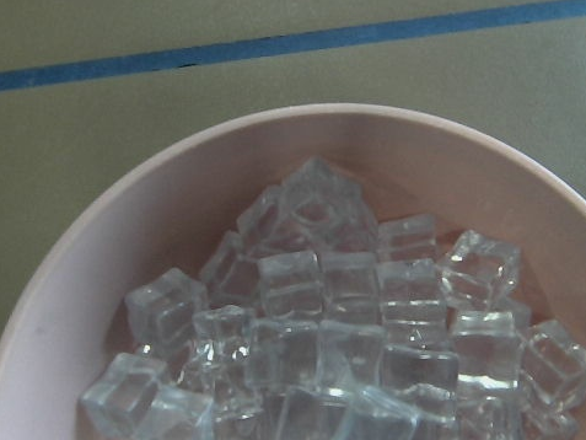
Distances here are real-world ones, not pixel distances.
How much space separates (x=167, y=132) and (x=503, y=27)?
176mm

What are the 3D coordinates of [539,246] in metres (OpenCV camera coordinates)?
(0.084, 0.009, 0.190)

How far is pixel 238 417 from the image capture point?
0.198 metres

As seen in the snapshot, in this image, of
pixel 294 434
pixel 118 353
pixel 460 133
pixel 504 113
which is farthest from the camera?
pixel 504 113

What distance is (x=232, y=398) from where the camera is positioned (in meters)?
0.200

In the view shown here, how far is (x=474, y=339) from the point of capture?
194mm

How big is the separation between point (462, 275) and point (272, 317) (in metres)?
0.071

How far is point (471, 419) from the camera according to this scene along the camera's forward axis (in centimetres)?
19.3

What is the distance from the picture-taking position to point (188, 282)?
0.719ft

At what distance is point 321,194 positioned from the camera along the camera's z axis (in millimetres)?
206

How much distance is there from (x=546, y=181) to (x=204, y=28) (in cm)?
19.1

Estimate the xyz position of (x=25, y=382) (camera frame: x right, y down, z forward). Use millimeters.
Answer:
(-80, 48, 171)

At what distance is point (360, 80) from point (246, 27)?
0.210 feet

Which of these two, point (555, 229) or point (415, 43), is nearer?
point (555, 229)

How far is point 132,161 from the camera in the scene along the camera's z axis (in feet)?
0.906

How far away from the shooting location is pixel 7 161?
278 millimetres

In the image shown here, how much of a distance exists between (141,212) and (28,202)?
119 millimetres

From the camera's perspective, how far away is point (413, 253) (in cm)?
21.0

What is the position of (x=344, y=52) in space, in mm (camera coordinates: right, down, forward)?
(26, -84, 285)

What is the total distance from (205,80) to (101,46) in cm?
5.6

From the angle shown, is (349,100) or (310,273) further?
(349,100)

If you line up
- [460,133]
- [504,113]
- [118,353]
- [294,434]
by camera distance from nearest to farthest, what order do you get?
[460,133]
[294,434]
[118,353]
[504,113]

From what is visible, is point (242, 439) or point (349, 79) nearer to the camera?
point (242, 439)
